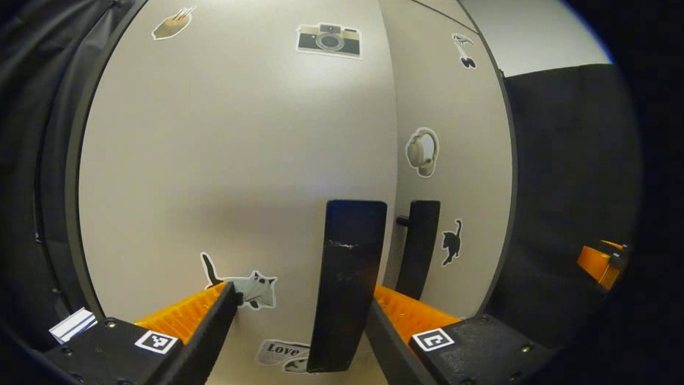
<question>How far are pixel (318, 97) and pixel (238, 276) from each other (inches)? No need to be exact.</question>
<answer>They're about 5 in apart.</answer>
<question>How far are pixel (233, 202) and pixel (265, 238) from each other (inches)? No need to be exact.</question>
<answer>They're about 1 in apart.</answer>
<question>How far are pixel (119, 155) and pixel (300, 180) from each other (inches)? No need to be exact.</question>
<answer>They're about 5 in apart.</answer>
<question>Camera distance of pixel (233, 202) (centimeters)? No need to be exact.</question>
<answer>Its depth is about 12 cm.</answer>
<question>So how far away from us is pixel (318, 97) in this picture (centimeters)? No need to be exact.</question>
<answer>It's 13 cm away.</answer>
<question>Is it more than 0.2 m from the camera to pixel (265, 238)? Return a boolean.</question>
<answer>False</answer>
